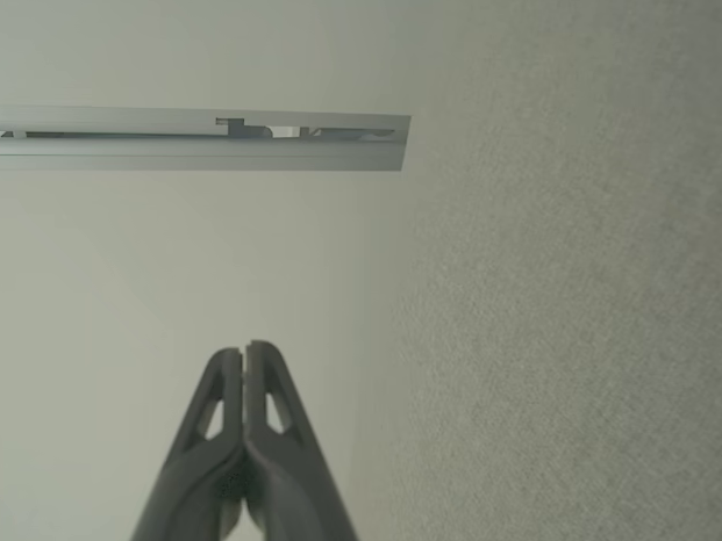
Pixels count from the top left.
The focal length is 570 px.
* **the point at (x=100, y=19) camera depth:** 57.0 cm
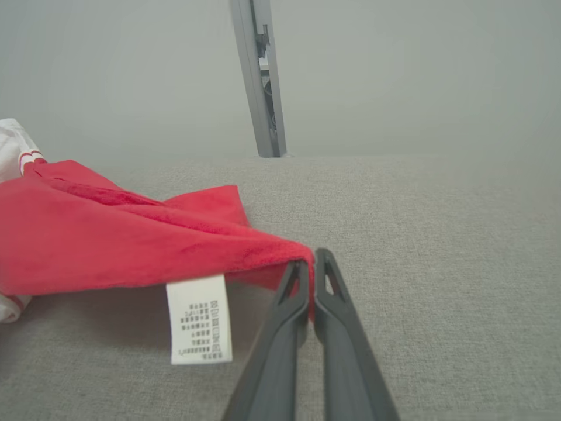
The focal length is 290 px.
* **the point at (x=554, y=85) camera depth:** 47.8 cm
